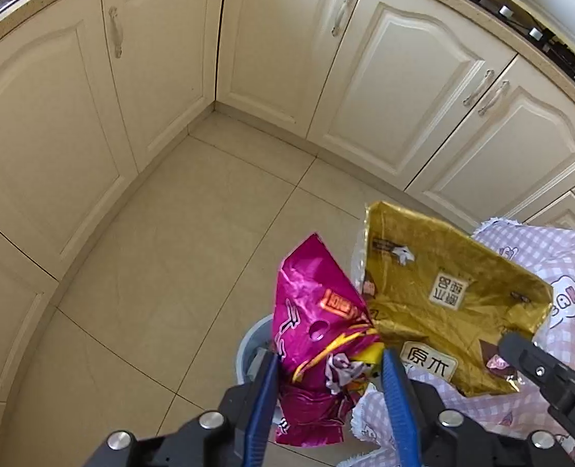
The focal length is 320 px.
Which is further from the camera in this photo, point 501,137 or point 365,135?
point 365,135

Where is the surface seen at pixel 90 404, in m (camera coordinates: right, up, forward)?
(-0.594, -0.456, 0.687)

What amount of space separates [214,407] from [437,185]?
99.3cm

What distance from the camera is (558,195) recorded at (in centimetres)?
71.6

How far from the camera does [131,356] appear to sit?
30.65 inches

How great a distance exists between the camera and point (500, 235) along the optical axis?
0.56 metres

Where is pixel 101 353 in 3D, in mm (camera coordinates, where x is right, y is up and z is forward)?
(-561, -321, 763)

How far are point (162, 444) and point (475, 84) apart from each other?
2.968 feet

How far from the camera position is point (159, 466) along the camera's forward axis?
0.194ft

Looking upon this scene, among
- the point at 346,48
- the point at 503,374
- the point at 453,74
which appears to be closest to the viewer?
the point at 503,374

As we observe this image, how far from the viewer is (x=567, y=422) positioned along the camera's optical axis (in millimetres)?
67

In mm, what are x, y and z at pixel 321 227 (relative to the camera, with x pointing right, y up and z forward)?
(113, 22, 1067)

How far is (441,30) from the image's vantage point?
594 mm

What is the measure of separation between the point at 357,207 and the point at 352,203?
0.077 ft

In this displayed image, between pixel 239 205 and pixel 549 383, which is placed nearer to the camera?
pixel 549 383

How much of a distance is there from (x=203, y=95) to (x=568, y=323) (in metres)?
1.21

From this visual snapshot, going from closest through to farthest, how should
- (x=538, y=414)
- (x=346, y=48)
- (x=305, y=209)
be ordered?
1. (x=538, y=414)
2. (x=346, y=48)
3. (x=305, y=209)

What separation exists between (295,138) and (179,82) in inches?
19.34

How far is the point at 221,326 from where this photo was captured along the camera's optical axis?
0.86m

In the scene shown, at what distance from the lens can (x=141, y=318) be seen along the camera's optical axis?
2.742 ft

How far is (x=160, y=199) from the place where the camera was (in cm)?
102.5

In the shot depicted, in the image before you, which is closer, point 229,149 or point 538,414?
point 538,414

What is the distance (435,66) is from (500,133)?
0.26 meters
